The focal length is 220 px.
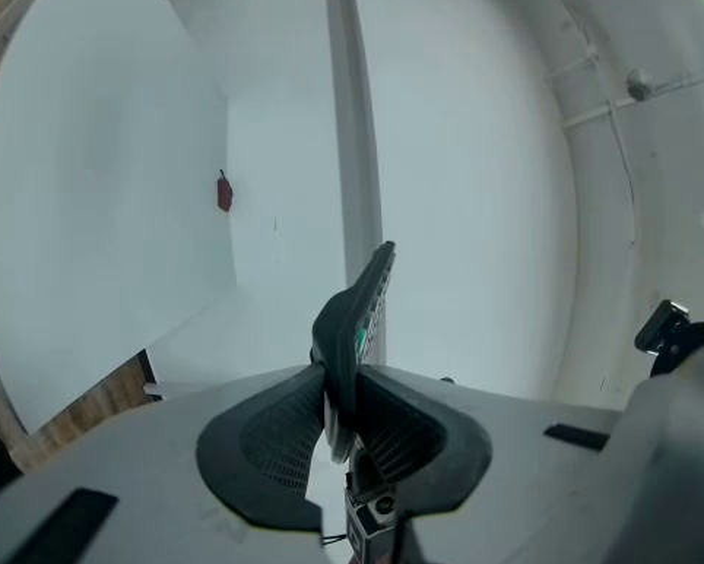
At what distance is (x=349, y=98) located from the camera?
82.2cm

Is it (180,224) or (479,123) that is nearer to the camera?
(180,224)

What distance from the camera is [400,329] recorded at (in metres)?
0.936

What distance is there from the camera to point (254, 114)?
30.47 inches

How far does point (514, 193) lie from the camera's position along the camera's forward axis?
911 millimetres

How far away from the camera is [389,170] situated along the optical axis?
0.791m

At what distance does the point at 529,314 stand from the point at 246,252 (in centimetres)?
147.4

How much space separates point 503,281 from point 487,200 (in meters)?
0.388

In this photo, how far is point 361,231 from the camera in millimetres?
970

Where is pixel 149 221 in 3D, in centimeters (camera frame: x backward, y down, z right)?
(-38.4, -13.3, -47.1)

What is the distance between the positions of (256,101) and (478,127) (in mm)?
1050

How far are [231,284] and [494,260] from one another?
3.921ft

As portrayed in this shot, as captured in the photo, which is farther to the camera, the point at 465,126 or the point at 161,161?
the point at 465,126

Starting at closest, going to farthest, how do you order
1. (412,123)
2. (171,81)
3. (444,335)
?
(171,81) → (412,123) → (444,335)

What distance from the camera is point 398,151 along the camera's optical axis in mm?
783

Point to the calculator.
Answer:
[362,301]

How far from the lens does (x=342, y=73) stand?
30.94 inches

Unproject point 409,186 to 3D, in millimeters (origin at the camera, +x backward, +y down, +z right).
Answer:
(-818, -376, 234)
